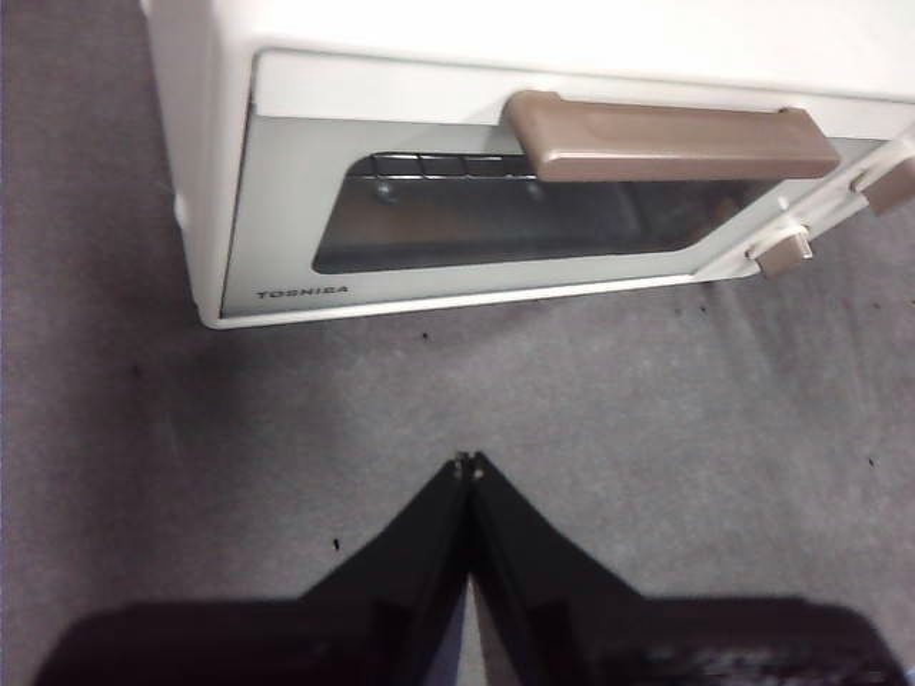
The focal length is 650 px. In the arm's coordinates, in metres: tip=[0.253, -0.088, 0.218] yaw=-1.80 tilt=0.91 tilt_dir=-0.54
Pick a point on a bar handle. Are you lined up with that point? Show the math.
Bar handle: at (574, 142)
Where the gripper would land if lowered vertically: (304, 614)
Error right in the image ≈ 0.037 m
Error up in the image ≈ 0.113 m
Image right, in the arm's axes = (cos(yaw), sin(yaw)) = (cos(-1.80), sin(-1.80)) = (-0.227, -0.974)
Image up, in the arm's axes = (-sin(yaw), cos(yaw)) = (0.974, -0.227)
Move = error right × image right + error up × image up = 0.037 × (-0.227, -0.974) + 0.113 × (0.974, -0.227) = (0.102, -0.062) m
Goal = tip + move = (0.253, -0.088) + (0.102, -0.062) = (0.355, -0.150) m
Length of the move = √(0.102² + (-0.062)²) = 0.119 m
Lined up (within 0.02 m)? 0.119 ≥ 0.02, so no
